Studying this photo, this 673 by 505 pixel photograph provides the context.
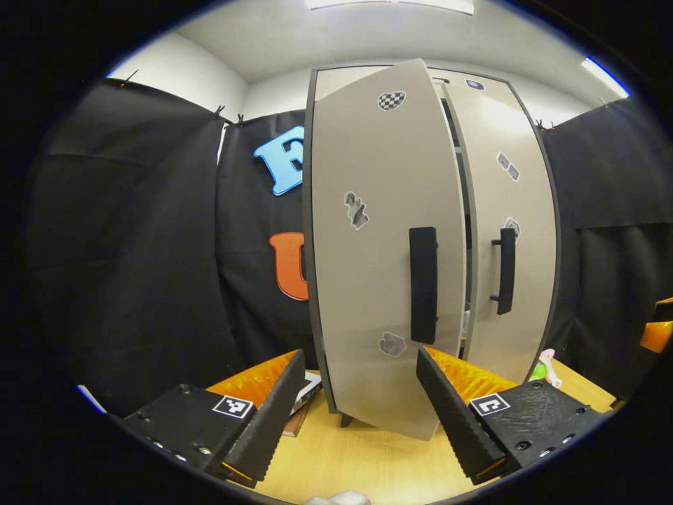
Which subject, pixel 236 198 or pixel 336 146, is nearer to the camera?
pixel 336 146

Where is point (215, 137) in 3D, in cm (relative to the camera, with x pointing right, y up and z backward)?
(-56.9, 58.0, -78.1)

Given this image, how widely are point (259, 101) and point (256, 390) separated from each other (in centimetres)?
135.9

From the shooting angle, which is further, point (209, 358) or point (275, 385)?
point (209, 358)

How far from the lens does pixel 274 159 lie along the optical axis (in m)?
0.867

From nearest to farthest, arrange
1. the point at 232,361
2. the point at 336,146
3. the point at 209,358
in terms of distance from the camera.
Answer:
the point at 336,146
the point at 209,358
the point at 232,361

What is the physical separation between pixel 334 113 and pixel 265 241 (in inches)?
26.56

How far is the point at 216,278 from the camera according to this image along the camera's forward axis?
828 millimetres

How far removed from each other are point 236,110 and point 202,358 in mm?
1332

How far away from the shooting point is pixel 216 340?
0.758 meters

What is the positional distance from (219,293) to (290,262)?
0.343 m

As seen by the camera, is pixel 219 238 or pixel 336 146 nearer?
pixel 336 146

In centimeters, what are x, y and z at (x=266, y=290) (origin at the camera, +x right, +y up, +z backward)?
(-29.4, -17.6, -88.4)

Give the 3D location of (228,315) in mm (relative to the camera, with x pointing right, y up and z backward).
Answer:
(-479, -302, -860)

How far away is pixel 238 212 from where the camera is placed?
88.1cm

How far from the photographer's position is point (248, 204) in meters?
0.884

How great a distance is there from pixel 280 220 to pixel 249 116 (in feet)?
2.277

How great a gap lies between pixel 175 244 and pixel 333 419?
80.4 centimetres

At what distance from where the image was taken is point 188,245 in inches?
27.82

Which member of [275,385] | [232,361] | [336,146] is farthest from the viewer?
[232,361]

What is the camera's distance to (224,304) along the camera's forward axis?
2.806ft

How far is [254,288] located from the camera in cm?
88.4

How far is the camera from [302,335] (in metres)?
0.873
